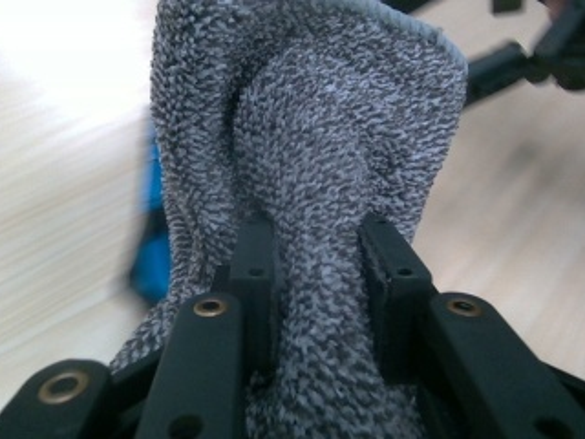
Comparing the spot at pixel (19, 172) with the spot at pixel (355, 183), the object at greater depth is the spot at pixel (19, 172).
Between the spot at pixel (172, 77) and the spot at pixel (576, 227), the one closer to the camera is the spot at pixel (172, 77).
The z-distance from the camera to the grey cloth at (317, 117) is 0.09 m.
The camera is separated from the spot at pixel (446, 88) by 0.10 m.
The photo places the spot at pixel (295, 196) at a depth of 0.08 m.
The distance between the lens and the spot at pixel (258, 103) is 0.09 m.
The straight-line distance between the grey cloth at (317, 117) and the spot at pixel (19, 172) is 0.19 m.
